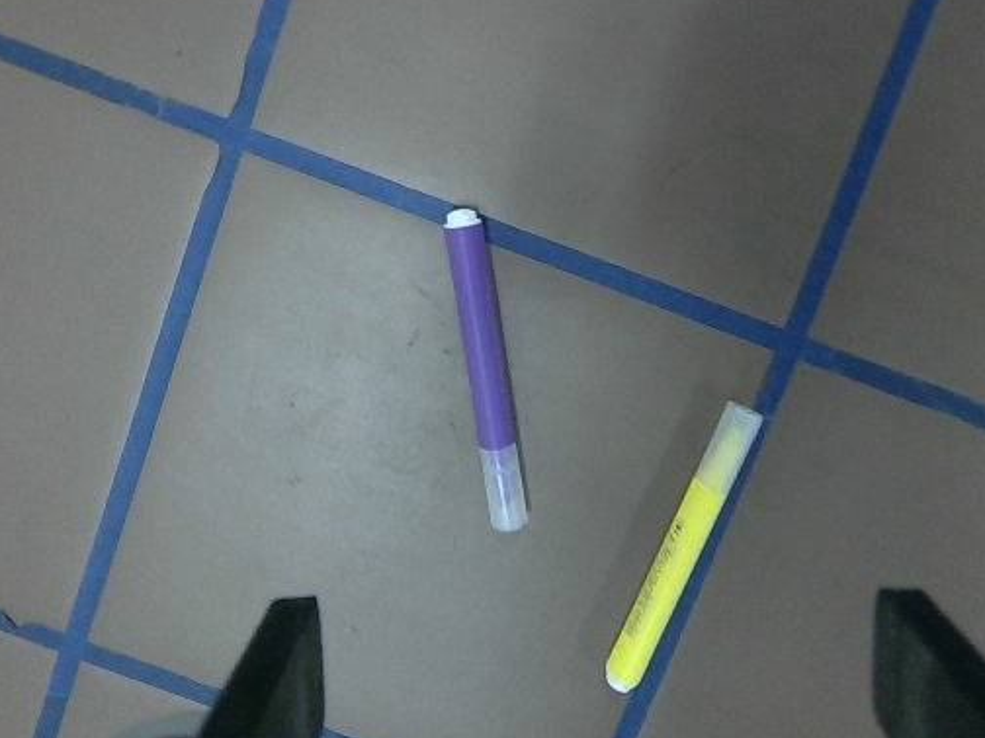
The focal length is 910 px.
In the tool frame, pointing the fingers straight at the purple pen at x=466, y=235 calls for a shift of 4cm to the left and 6cm up.
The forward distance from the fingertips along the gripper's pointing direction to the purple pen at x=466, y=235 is 21cm.
